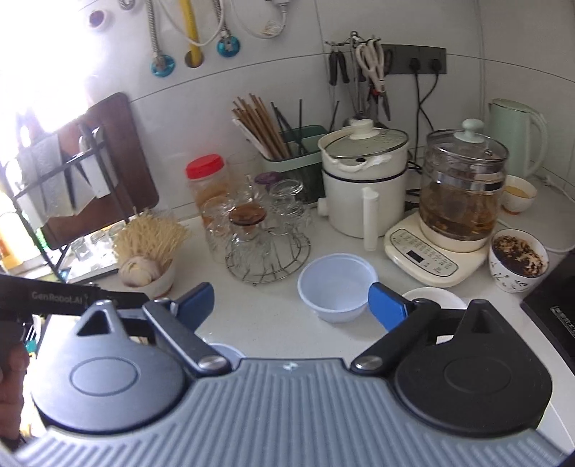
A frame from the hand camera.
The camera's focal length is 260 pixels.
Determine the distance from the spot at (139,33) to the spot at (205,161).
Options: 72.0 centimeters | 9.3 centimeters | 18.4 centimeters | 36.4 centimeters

36.4 centimeters

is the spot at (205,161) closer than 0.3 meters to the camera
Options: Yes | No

No

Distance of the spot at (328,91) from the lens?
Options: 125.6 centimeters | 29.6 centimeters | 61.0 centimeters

61.0 centimeters

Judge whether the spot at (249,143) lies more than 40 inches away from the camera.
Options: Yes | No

No

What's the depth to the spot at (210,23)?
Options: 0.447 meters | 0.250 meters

0.447 meters

